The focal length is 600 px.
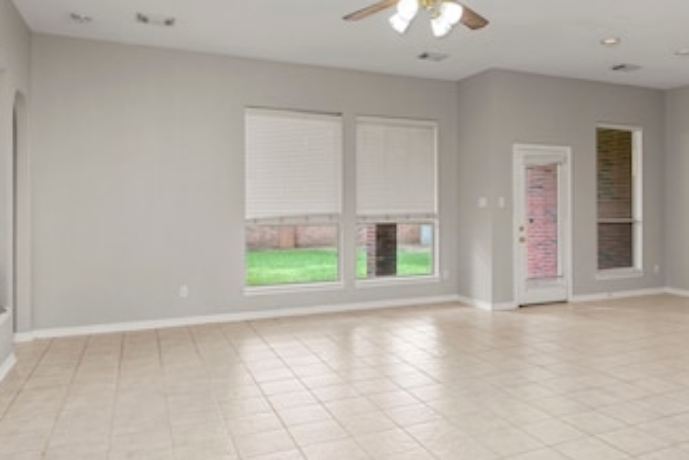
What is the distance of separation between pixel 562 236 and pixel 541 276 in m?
0.60

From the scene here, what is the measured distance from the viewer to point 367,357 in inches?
198

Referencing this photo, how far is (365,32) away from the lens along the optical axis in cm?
561

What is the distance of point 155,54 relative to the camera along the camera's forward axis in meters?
6.39

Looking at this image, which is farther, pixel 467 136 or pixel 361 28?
pixel 467 136

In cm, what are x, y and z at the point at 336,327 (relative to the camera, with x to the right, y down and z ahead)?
(-4, 99, 625)

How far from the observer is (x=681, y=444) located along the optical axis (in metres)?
2.99

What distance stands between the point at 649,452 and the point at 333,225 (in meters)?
4.70

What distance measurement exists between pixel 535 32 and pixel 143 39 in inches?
150

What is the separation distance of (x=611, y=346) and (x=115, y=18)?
17.2 ft

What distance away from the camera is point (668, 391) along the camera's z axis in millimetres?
3837

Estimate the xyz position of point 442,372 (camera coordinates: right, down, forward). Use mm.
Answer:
(769, 1079, 4530)

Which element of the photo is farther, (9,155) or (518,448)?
(9,155)

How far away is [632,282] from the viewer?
25.8ft

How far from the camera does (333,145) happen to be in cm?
706

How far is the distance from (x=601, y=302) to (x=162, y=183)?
5.46 meters

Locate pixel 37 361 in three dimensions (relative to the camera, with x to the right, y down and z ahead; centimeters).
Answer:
(-242, 105, 526)

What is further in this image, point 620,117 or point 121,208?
point 620,117

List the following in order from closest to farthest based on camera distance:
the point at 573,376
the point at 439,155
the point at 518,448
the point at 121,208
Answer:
the point at 518,448
the point at 573,376
the point at 121,208
the point at 439,155

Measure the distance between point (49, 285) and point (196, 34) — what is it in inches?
108

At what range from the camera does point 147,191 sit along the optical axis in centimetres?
641

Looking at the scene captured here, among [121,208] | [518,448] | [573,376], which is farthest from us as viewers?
[121,208]

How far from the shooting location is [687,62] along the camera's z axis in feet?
20.7
